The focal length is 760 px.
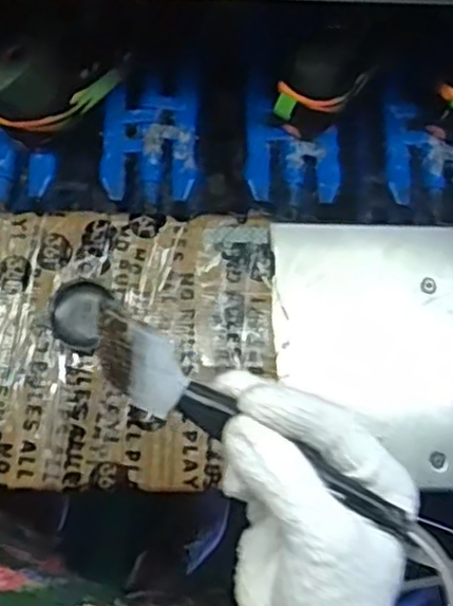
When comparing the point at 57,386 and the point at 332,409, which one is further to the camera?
the point at 57,386

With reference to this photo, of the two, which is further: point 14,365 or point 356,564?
point 14,365

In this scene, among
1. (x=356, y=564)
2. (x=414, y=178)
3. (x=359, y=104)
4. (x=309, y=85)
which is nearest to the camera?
(x=356, y=564)

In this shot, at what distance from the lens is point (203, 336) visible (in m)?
0.674

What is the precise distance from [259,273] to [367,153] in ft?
1.110

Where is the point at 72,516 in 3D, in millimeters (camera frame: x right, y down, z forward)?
(-261, 359, 1317)

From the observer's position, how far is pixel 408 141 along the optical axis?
0.745 metres

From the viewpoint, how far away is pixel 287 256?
2.271ft

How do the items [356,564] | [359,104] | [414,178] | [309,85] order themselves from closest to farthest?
[356,564] < [309,85] < [414,178] < [359,104]

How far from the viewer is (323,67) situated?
0.638 m

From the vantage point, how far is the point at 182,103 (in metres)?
0.735

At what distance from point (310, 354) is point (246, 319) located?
66 millimetres

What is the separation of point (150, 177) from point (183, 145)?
4.6 cm

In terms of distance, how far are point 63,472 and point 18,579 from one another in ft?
0.615

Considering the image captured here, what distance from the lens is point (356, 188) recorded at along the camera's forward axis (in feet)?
3.129

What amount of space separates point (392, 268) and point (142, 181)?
0.822ft

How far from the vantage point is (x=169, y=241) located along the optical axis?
684 millimetres

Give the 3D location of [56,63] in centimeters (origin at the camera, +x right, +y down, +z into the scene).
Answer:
(-14.8, -20.8, 64.5)

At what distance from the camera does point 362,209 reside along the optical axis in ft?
3.056

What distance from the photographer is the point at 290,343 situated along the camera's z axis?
0.679 metres

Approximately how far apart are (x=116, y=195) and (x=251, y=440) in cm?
43.7

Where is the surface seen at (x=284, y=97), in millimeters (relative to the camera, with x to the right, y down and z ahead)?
(51, -179, 650)

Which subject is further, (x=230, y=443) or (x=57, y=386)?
(x=57, y=386)
